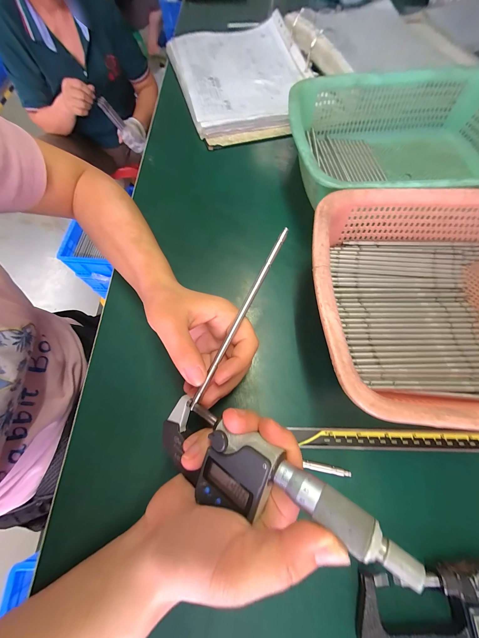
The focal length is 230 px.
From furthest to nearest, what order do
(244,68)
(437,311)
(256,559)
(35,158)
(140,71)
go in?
(140,71) > (244,68) > (437,311) > (35,158) > (256,559)

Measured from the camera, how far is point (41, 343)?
0.28m

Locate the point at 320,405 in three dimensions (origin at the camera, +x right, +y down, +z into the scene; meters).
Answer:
(0.079, 0.085, 0.228)

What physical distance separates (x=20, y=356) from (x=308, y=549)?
0.27 metres

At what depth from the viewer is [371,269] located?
0.27 m

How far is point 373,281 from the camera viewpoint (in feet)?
0.87

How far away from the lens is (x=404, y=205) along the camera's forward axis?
0.802 feet

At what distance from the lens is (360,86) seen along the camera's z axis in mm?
325

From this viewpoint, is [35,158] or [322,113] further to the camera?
[322,113]

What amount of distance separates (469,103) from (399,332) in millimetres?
373

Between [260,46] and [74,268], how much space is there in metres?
0.80

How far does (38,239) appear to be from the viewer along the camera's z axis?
123.0 cm

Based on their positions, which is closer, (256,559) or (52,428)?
(256,559)

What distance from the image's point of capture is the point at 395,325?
9.48 inches

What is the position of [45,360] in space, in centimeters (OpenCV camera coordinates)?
(-23.0, 5.0, 27.7)

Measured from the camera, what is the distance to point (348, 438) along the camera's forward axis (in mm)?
211

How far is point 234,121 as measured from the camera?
0.37 meters

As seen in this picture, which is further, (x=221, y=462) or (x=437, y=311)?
(x=437, y=311)

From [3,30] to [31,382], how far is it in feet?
3.27

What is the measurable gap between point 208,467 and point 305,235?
10.73 inches

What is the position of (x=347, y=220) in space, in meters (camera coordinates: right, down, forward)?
(0.119, -0.110, 0.258)

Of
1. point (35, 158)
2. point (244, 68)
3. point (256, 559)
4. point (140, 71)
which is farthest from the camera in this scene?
point (140, 71)

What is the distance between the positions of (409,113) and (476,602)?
55.1 cm
